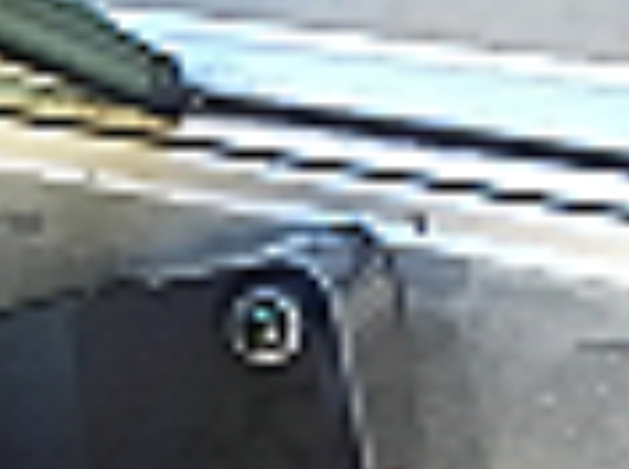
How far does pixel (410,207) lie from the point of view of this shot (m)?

0.968

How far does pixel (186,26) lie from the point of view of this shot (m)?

1.032

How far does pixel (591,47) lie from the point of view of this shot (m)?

0.895

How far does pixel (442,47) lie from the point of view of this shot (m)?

0.943

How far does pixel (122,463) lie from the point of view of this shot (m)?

0.747

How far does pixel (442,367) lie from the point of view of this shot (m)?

0.965

